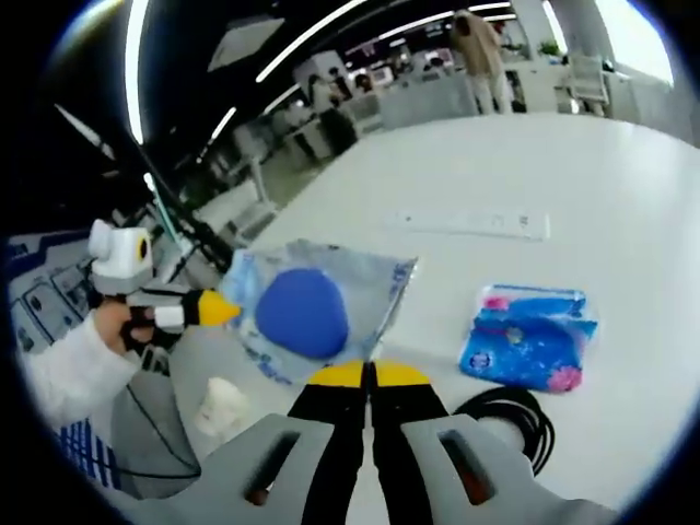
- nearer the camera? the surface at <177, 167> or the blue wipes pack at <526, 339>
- Going with the blue wipes pack at <526, 339>.
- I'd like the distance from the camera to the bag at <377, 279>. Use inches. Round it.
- It's roughly 7 in from the lens.
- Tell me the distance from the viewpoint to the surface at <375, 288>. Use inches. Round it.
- 7 in from the camera.
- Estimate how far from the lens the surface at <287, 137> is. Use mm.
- About 4073 mm from the camera.
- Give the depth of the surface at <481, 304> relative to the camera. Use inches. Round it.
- Roughly 9 in.
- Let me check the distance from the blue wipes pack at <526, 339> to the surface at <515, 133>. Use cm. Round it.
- About 55 cm apart.
